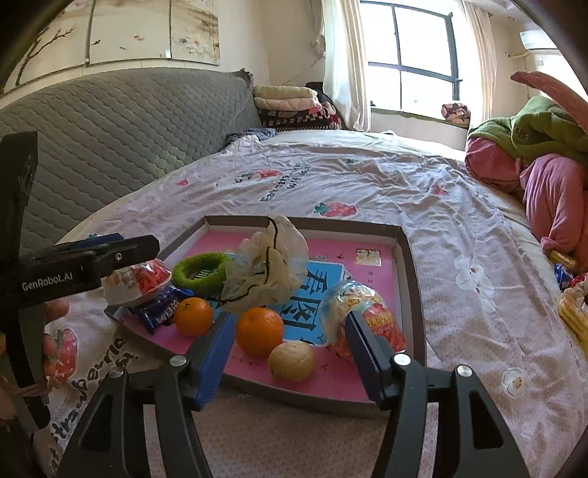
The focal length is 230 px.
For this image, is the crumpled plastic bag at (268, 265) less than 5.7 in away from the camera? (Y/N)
N

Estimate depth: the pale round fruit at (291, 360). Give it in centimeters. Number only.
13.8

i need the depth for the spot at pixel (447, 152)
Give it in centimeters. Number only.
90.0

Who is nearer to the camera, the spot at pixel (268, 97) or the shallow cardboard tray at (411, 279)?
shallow cardboard tray at (411, 279)

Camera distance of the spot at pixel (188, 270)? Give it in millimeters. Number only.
265

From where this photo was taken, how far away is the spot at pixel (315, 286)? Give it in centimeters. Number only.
23.6

